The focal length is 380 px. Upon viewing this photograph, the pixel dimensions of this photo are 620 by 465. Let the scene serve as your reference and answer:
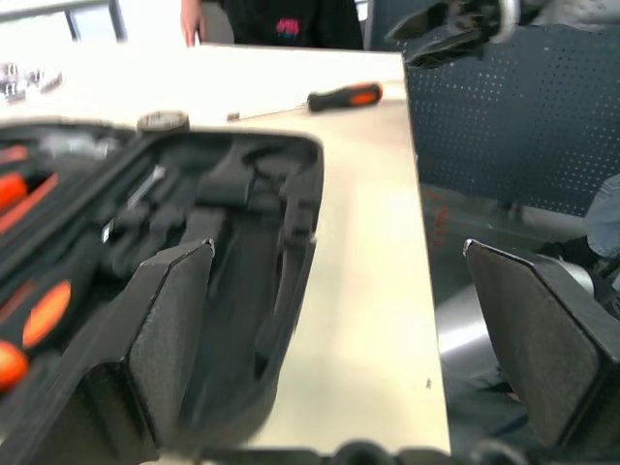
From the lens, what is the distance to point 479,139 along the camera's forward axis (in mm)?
1156

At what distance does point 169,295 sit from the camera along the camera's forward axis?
2.89 inches

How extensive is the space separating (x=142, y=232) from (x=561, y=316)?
7.81 inches

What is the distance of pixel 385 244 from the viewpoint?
0.763 feet

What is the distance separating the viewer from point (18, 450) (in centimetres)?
5.0

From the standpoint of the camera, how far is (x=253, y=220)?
0.232 meters

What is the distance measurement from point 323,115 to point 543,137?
0.930m

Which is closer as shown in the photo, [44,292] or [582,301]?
[582,301]

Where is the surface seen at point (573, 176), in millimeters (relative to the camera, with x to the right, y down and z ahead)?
(764, -171, 1075)

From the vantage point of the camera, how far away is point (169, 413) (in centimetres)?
7.2

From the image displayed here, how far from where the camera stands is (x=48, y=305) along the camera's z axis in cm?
16.0

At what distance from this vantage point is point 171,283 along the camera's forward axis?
0.076 m

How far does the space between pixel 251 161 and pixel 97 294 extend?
5.68 inches

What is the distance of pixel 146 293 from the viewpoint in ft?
0.231

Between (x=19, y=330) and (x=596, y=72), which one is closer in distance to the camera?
(x=19, y=330)

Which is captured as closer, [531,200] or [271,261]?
[271,261]

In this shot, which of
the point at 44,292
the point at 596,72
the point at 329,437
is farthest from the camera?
the point at 596,72

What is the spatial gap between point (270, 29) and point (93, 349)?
1.022m

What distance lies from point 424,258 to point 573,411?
0.164 metres

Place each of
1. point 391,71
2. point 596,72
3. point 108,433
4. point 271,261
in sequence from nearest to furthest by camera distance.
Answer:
1. point 108,433
2. point 271,261
3. point 391,71
4. point 596,72

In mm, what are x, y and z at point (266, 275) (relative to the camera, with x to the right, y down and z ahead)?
(-21, 20, 194)

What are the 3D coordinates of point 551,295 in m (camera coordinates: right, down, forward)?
(0.046, 0.011, 0.070)

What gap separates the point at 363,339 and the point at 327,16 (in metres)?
0.914
